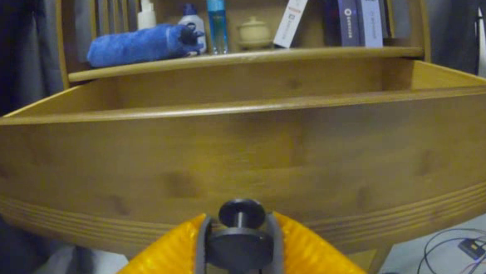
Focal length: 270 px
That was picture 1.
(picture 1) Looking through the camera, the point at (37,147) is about 6.4 inches away.
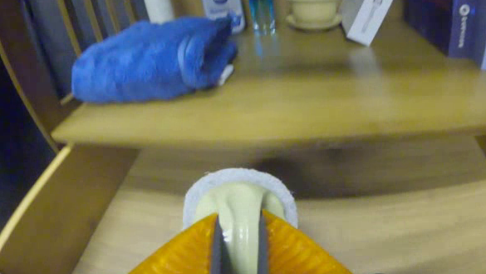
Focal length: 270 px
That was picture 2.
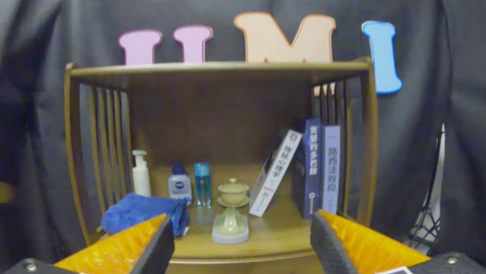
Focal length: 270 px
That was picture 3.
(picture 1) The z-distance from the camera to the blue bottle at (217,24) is 21.6 inches.
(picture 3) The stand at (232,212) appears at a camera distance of 21.4 inches.
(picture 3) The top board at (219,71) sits 16.9 inches from the camera.
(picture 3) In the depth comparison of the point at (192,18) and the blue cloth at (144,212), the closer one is the blue cloth at (144,212).
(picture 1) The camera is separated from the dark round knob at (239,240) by 4.9 inches.
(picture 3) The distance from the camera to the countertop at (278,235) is 21.0 inches.
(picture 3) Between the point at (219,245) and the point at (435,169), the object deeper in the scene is the point at (435,169).
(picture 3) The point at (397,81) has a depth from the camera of 34.4 inches.
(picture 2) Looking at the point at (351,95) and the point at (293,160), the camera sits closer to the point at (351,95).
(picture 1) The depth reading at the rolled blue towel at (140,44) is 14.5 inches.
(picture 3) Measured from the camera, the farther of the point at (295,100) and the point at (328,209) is the point at (295,100).
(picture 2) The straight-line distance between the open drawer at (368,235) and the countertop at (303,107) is 6.1 inches.
